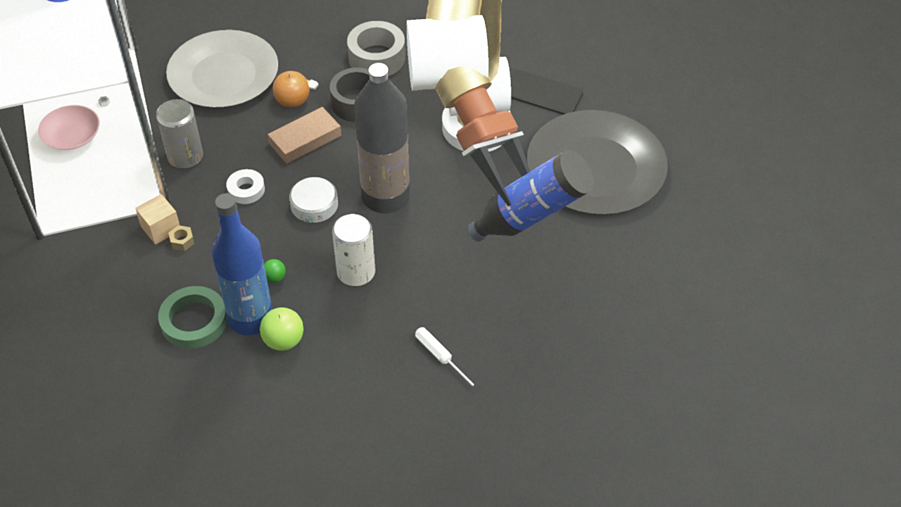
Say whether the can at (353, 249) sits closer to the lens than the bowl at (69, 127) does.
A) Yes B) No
A
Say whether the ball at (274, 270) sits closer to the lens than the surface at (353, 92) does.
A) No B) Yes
B
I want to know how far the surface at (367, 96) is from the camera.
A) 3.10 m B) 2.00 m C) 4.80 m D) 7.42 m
B
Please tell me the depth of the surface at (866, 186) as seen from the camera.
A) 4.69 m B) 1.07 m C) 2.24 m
C
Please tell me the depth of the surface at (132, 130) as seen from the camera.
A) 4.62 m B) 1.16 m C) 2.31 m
C
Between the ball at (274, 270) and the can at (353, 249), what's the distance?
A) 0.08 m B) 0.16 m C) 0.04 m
B
